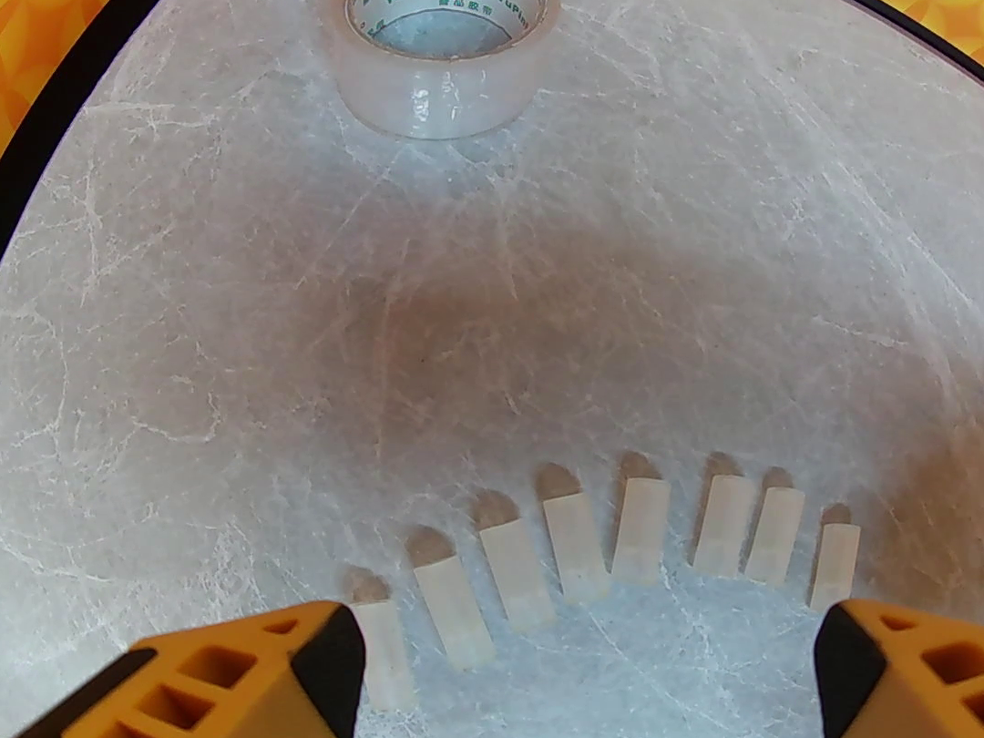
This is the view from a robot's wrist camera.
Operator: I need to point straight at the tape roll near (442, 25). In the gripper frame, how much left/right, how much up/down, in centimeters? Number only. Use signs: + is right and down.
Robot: [-4.8, -9.3]
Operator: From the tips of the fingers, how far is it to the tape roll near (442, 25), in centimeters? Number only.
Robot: 25.9
